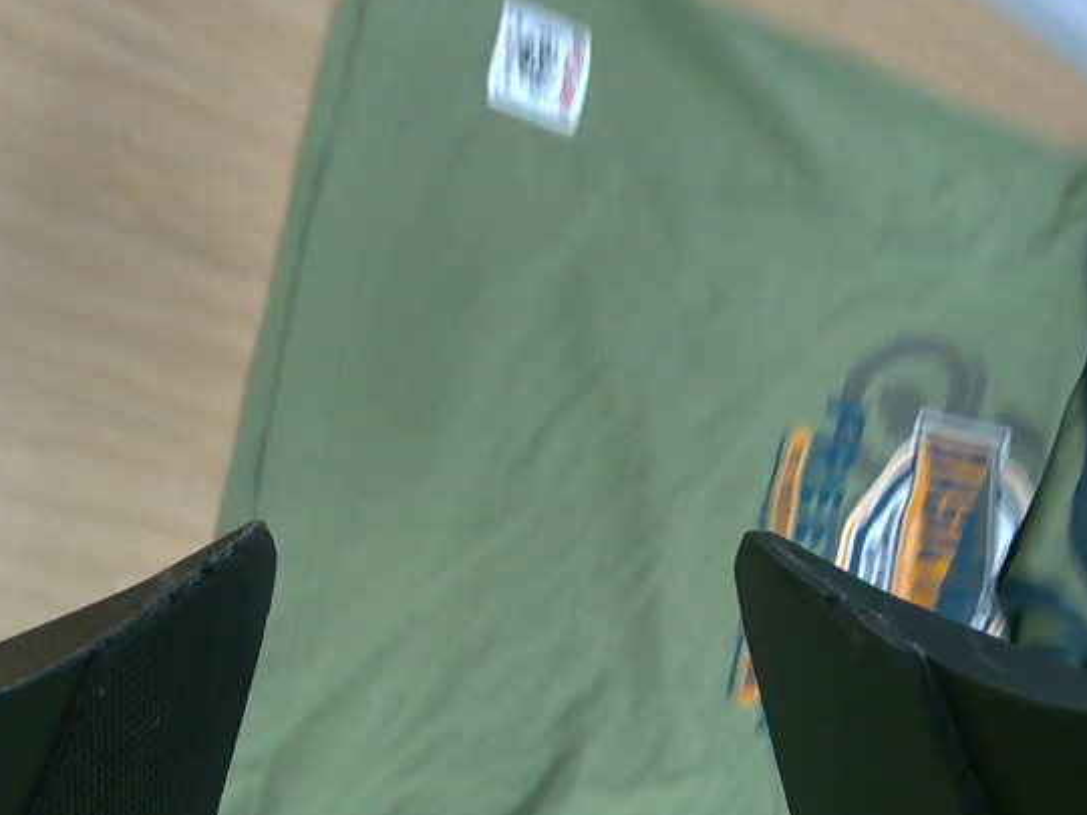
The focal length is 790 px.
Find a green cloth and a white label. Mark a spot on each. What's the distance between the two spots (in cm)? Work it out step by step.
Green cloth: at (548, 347), depth ≈ 34.5 cm
White label: at (538, 75), depth ≈ 33.3 cm
Offset in the image plane ≈ 11.4 cm
Depth offset = 34.5 − 33.3 = 1.2 cm
Total distance = √(offset in the image plane² + depth offset²) = √(11.4² + 1.2²) = 11.5 cm
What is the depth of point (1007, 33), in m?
0.428
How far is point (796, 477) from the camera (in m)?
0.400
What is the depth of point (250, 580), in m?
0.134
